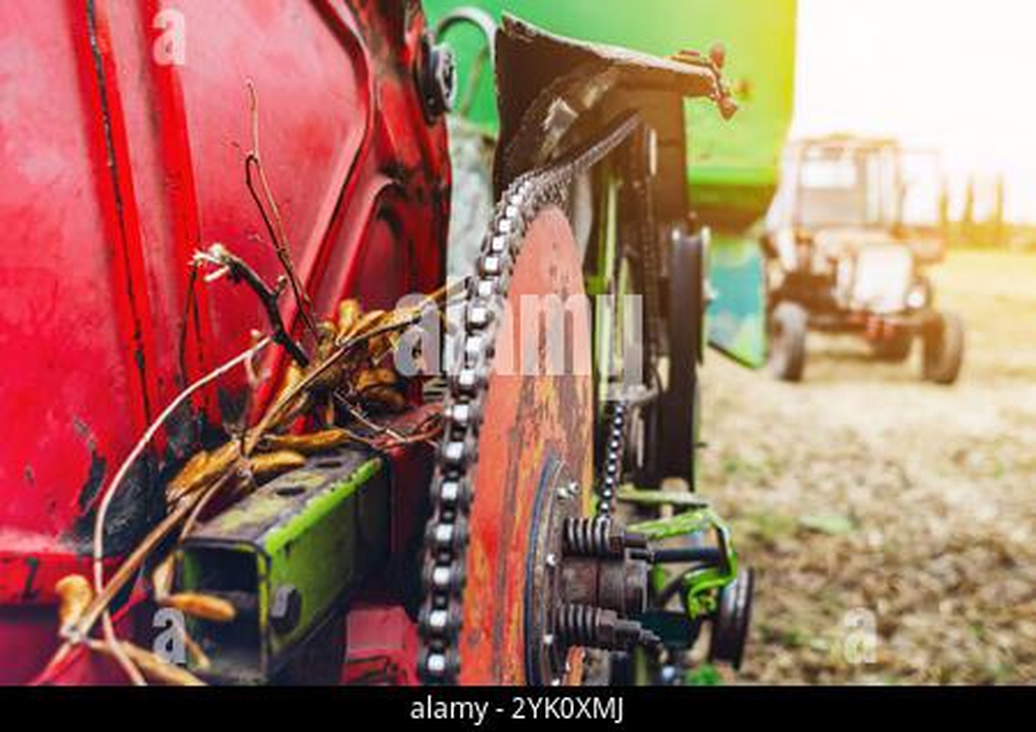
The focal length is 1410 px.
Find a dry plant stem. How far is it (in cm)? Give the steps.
Pixel: (107, 505)
Edge pixels: (56, 657), (263, 339)
Size in pixels = √((263 - 56)² + (657 - 339)²) = 379 px
Physical size ≈ 20.9 cm
Distance from the camera = focal length × physical size / size in pixels = 1410 × 20.9 / 379 = 77.8 cm
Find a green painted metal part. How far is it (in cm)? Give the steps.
Pixel: (286, 560)
Edge pixels: (208, 673), (376, 459)
Size in pixels = √((376 - 208)² + (673 - 459)²) = 272 px
Physical size ≈ 15.8 cm
Distance from the camera = focal length × physical size / size in pixels = 1410 × 15.8 / 272 = 81.9 cm
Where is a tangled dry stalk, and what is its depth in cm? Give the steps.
Pixel: (259, 452)
Edge pixels: (42, 677), (346, 300)
Size in pixels = √((346 - 42)² + (677 - 300)²) = 484 px
Physical size ≈ 33.0 cm
Distance from the camera = focal length × physical size / size in pixels = 1410 × 33.0 / 484 = 96.1 cm
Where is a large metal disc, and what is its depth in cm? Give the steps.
Pixel: (528, 447)
Edge pixels: (491, 682), (560, 212)
Size in pixels = √((560 - 491)² + (682 - 212)²) = 475 px
Physical size ≈ 31.6 cm
Distance from the camera = focal length × physical size / size in pixels = 1410 × 31.6 / 475 = 93.8 cm
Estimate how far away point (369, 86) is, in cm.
118.5
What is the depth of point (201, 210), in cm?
93.5
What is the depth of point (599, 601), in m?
1.008
